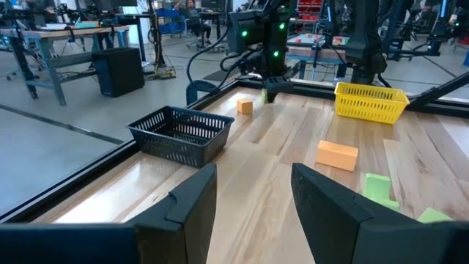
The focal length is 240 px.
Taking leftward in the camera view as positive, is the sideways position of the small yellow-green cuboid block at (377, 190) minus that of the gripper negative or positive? Negative.
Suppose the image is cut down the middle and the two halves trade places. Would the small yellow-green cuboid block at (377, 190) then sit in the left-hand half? Yes.
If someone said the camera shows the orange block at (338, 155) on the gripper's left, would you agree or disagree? Disagree.
